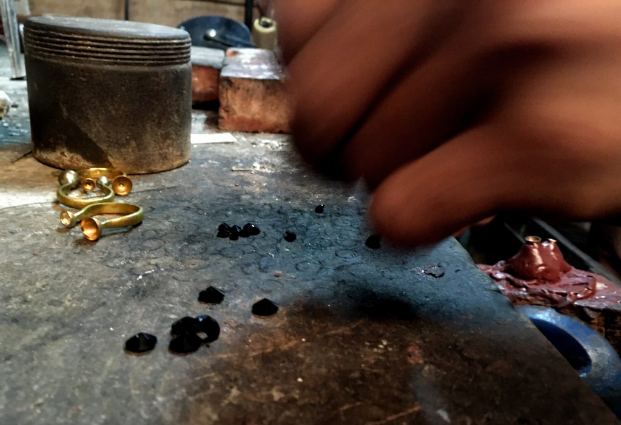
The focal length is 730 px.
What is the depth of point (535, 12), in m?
0.140
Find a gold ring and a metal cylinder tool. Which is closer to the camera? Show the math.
Gold ring: pixel (99, 224), depth ≈ 21.5 cm
Metal cylinder tool: pixel (108, 93), depth ≈ 26.1 cm
Compare the depths: 21.5 < 26.1
Closer: gold ring
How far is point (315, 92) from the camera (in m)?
0.155
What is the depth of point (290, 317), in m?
0.187
